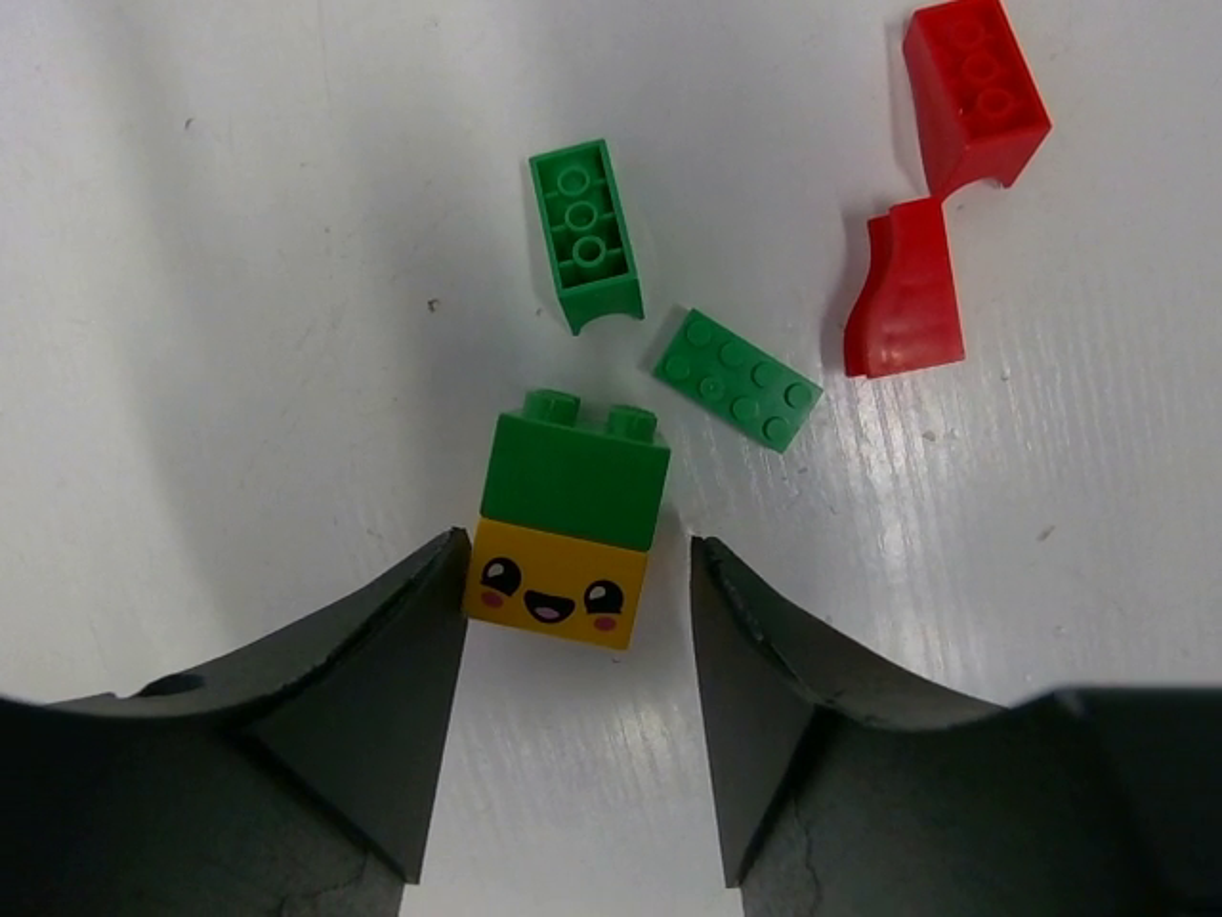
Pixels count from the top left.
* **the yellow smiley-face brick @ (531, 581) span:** 30 mm.
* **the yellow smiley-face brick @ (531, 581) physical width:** 18 mm.
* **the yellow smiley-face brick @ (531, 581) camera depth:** 134 mm.
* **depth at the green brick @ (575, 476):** 131 mm.
